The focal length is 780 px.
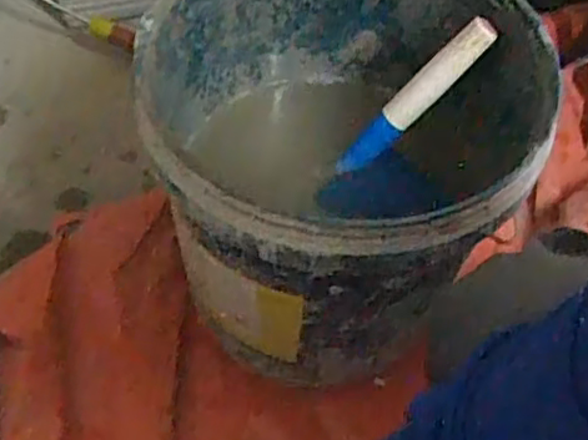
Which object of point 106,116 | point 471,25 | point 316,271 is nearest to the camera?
point 316,271

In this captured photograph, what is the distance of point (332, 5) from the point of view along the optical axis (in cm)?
72.2

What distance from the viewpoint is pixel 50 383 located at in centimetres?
68.0

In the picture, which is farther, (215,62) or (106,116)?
(106,116)

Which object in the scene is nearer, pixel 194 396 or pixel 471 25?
pixel 471 25

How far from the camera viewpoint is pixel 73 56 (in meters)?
1.031

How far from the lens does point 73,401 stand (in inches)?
26.96

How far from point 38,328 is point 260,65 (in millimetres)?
323

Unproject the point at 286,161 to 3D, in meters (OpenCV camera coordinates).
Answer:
(-0.008, -0.064, 0.856)

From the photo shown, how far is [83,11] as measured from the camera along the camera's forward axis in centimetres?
101.7

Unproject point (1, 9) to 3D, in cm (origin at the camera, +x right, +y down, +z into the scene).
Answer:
(-39.1, -28.2, 105.0)

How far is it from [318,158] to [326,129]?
0.129ft

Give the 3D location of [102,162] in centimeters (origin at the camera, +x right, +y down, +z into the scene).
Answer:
(-23.4, -7.0, 95.9)

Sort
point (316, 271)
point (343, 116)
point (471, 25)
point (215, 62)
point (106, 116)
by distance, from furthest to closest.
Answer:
point (106, 116) → point (343, 116) → point (215, 62) → point (471, 25) → point (316, 271)

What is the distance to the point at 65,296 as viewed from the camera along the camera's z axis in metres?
0.751

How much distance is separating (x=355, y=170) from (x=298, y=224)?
23.6cm

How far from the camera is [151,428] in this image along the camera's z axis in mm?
712

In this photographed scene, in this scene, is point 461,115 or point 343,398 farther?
point 343,398

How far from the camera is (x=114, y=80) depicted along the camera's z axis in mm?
1060

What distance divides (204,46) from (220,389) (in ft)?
1.043

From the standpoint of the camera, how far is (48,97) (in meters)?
1.060

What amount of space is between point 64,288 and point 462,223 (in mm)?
419

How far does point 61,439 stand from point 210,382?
5.61 inches
